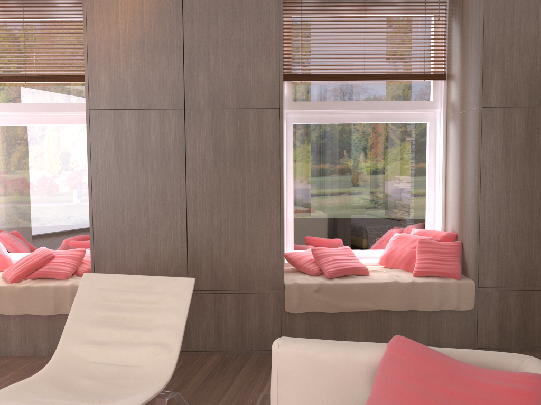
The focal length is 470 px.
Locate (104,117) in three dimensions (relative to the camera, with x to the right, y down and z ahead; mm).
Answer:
(-1186, -609, 3344)

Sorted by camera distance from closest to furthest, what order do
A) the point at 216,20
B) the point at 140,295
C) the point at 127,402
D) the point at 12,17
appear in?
the point at 127,402 < the point at 140,295 < the point at 216,20 < the point at 12,17

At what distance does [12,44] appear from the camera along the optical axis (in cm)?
386

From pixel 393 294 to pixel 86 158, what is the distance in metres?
2.79

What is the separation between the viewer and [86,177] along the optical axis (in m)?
4.09

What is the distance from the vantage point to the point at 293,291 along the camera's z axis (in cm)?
342

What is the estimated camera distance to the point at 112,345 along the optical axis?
8.21 feet

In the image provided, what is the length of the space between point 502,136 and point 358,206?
1.27 m

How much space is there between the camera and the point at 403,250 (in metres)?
3.83

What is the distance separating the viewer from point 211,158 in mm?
3371

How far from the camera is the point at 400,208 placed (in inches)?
163

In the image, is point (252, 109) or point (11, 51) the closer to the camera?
point (252, 109)

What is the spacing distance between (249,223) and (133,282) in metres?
1.02

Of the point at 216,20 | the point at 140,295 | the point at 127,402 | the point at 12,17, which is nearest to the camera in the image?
the point at 127,402

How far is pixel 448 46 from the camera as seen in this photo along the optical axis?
3.91 meters

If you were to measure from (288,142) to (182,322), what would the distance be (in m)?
2.07

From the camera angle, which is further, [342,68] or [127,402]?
[342,68]

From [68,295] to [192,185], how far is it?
3.92 ft

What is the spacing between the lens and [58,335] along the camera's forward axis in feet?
11.3

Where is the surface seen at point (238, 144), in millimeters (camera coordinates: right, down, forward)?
(-233, -419, 3366)

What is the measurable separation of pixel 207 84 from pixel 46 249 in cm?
182

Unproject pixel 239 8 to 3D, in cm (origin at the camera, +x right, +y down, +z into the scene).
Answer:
(-22, -137, 330)

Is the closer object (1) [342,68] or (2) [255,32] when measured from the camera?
(2) [255,32]
